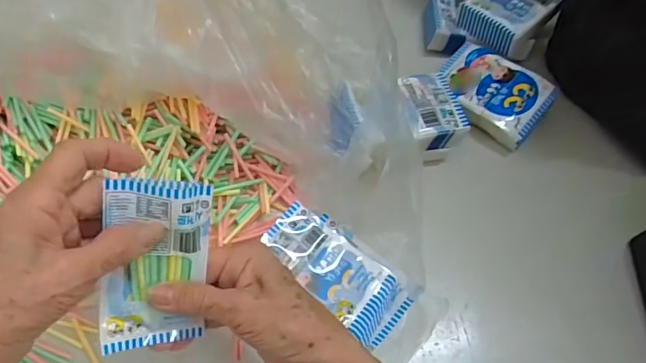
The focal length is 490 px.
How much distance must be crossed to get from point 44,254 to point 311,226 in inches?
8.70

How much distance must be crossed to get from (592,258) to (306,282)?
26.9cm

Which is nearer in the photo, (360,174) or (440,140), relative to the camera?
(360,174)

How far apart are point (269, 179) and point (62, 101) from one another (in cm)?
20.3

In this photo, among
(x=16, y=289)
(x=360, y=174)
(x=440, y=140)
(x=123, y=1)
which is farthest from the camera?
(x=440, y=140)

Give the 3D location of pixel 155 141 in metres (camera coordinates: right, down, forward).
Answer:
(-0.147, -0.035, 0.428)

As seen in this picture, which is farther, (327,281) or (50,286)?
(327,281)

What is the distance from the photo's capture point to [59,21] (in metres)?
0.356

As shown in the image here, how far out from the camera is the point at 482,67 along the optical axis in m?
0.520

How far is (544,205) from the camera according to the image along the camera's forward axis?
1.633 feet

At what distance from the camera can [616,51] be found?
45.8cm

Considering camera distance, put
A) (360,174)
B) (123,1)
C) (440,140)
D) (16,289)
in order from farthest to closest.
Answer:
(440,140)
(360,174)
(123,1)
(16,289)

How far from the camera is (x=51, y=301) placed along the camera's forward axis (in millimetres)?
220

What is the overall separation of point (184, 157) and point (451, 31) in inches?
12.22

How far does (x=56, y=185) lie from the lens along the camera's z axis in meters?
0.243

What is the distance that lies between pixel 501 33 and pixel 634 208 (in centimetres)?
20.9

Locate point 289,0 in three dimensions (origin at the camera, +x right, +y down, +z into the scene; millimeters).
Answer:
(-32, -162, 463)

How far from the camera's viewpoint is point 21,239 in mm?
225

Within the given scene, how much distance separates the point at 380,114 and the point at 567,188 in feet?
0.699

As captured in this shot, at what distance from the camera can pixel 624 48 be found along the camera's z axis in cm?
45.0

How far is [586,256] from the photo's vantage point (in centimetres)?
46.8

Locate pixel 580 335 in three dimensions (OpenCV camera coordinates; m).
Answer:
(0.211, 0.128, 0.414)

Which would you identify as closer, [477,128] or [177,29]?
[177,29]
